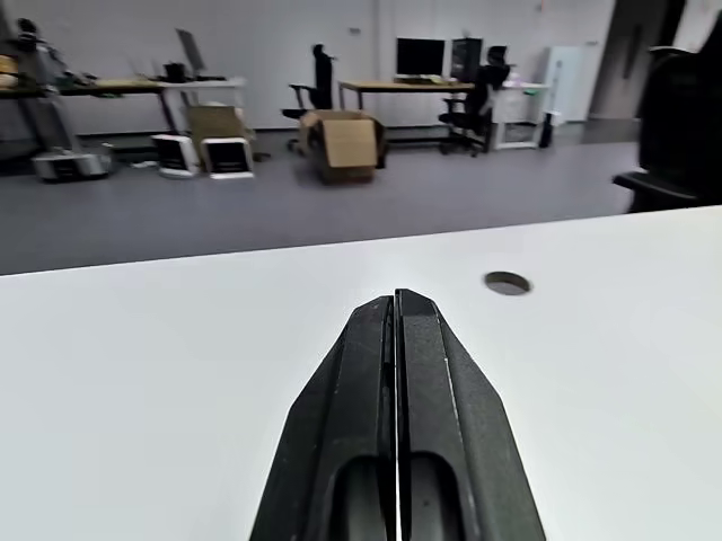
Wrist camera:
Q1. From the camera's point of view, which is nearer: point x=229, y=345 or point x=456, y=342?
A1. point x=456, y=342

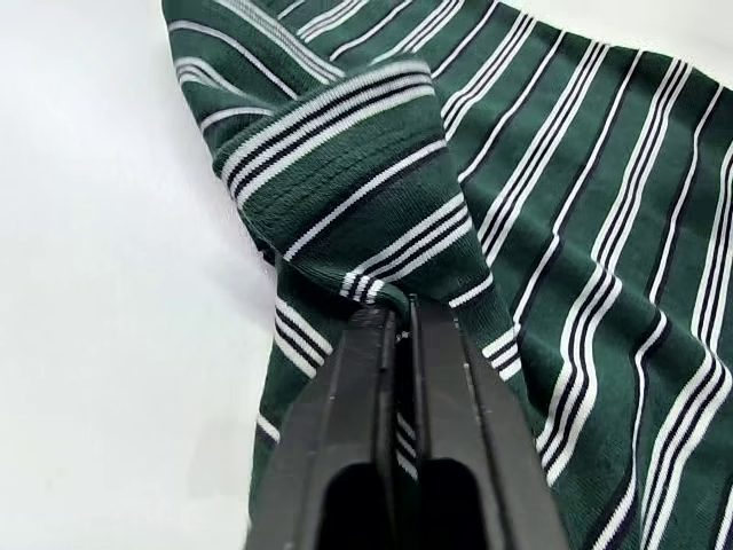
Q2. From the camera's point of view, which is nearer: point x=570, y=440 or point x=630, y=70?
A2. point x=570, y=440

